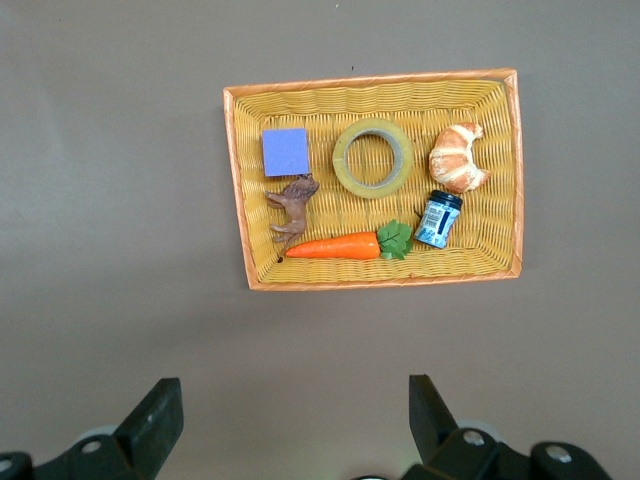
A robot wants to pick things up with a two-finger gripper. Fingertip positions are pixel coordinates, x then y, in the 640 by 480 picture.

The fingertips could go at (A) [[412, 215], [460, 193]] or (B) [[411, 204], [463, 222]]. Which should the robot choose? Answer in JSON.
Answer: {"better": "B", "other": "blocked"}

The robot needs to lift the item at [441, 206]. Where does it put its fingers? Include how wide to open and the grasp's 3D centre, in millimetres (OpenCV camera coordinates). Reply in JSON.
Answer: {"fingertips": [[414, 201], [456, 230]], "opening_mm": 78, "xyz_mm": [169, -38, 577]}

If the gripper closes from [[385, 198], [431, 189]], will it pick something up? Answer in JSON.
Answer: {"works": false, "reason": "finger_hits_object"}

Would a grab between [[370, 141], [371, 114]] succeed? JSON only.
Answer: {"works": true}

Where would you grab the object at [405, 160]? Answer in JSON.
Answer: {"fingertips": [[376, 174], [385, 201]]}

